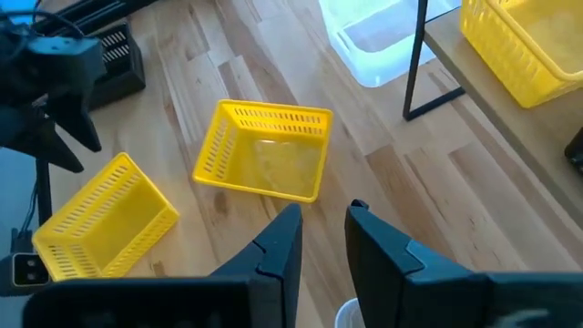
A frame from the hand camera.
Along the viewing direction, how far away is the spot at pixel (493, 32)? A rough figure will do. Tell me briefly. Maybe 21 cm.
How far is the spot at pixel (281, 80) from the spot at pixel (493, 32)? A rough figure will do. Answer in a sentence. They're about 29 cm apart.
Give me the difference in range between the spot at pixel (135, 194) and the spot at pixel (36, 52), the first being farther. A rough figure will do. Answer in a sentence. The spot at pixel (135, 194) is farther by 17 cm.
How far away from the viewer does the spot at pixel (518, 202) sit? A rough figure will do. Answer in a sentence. The depth is 34 cm.
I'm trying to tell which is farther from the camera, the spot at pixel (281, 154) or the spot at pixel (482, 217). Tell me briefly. The spot at pixel (281, 154), by depth.
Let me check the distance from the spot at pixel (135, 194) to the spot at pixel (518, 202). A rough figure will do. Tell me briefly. Straight line: 49 cm.
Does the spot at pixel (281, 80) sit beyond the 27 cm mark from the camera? Yes
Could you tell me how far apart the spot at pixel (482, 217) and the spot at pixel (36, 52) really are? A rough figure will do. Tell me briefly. Just about 47 cm.
